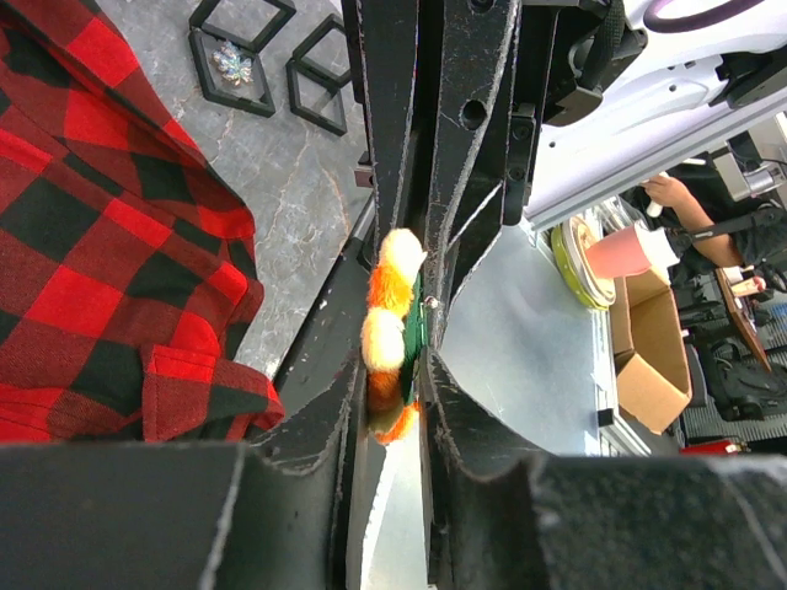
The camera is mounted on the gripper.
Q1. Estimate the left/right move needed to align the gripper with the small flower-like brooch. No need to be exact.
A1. Left 147 mm.

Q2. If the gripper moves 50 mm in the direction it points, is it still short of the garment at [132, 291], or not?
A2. Yes.

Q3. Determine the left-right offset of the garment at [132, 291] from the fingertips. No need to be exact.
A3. Left 166 mm.

